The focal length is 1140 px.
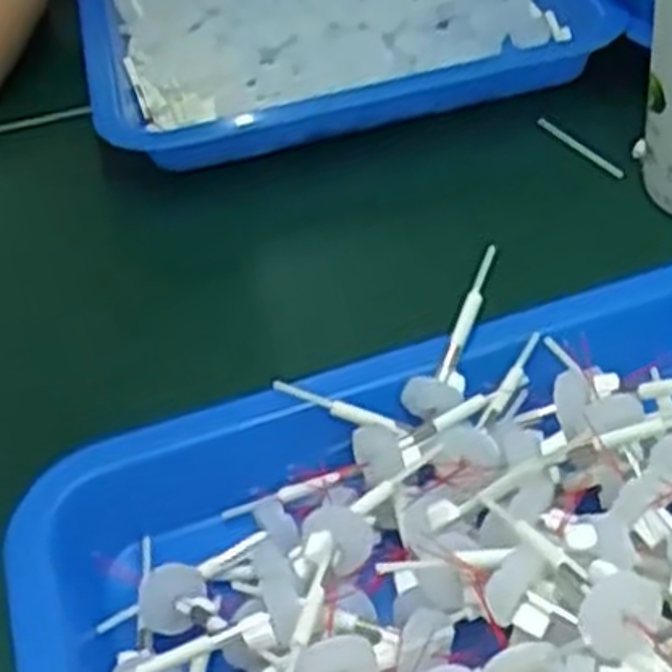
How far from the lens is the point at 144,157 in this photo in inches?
21.03

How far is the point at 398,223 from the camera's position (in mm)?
525

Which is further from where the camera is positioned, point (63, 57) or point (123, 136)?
point (63, 57)

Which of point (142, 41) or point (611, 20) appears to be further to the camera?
point (142, 41)

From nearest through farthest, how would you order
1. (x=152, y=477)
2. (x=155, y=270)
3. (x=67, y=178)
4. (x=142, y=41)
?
(x=152, y=477) → (x=155, y=270) → (x=67, y=178) → (x=142, y=41)

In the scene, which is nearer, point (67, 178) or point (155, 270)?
point (155, 270)

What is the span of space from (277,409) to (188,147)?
0.617 ft

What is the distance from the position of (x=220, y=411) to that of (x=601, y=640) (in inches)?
6.46

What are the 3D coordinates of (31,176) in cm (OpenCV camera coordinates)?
(-15.0, -7.9, 57.8)

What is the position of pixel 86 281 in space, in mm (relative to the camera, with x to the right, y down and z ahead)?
(-109, -24, 511)

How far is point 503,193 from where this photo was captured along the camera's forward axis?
1.717 feet

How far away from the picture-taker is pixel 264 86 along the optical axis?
60.2 centimetres

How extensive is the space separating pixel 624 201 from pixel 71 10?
14.01 inches

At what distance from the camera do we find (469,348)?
39.5cm

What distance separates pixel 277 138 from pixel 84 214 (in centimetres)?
9.6

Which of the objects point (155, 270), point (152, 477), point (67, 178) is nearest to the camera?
point (152, 477)

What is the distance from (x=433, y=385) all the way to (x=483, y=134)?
199 mm

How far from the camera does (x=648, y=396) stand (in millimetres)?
342

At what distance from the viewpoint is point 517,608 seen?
0.288m

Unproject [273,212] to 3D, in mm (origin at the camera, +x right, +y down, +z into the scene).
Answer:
(-28, -56, 521)

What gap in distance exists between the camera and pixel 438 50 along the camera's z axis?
0.605 metres

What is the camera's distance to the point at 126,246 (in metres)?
0.510

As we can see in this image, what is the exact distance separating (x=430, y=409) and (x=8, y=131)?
0.331m
